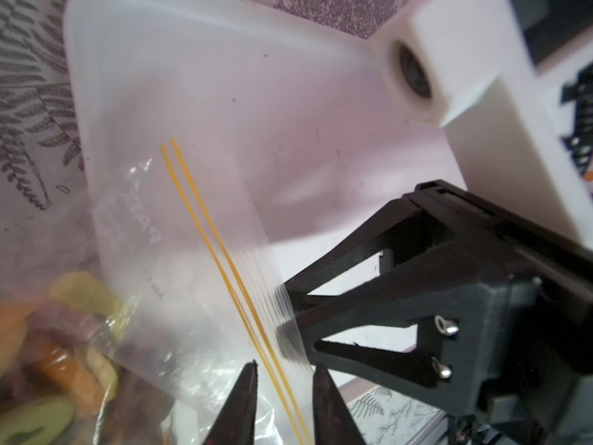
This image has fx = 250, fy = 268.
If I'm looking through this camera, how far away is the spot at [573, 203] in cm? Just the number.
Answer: 8.0
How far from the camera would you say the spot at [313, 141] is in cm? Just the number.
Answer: 17.6
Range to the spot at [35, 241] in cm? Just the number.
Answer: 10.7
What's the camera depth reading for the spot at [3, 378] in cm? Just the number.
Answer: 8.7
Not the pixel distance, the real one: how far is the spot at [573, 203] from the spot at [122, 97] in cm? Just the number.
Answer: 18.0
